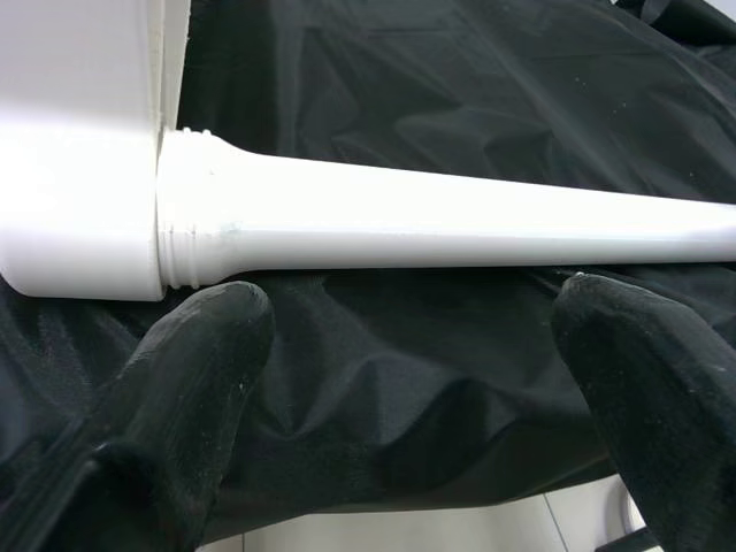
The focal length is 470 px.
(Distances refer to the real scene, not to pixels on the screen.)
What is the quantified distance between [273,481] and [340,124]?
0.147 m

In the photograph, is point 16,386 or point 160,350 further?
point 16,386

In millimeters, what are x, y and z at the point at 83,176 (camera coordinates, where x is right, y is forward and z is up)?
(-68, 109, 24)

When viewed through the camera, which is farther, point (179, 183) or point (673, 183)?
point (673, 183)

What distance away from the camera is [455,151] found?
8.40 inches

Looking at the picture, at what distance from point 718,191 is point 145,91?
11.67 inches

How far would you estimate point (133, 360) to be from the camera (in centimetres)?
6.8

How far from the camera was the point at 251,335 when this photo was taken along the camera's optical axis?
87 millimetres

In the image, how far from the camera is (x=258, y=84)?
8.35 inches

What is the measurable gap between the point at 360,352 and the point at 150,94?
8.9 centimetres

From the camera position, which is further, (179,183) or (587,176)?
(587,176)

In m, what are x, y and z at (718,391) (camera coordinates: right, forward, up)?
(0.045, 0.059, -0.015)

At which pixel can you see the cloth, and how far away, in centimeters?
[436, 380], 13.9 centimeters

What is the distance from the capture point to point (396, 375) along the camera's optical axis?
0.137 m

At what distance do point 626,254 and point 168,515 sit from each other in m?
0.186

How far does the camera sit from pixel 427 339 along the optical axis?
0.486 ft

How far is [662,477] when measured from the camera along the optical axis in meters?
0.067

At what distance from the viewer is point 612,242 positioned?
181 mm
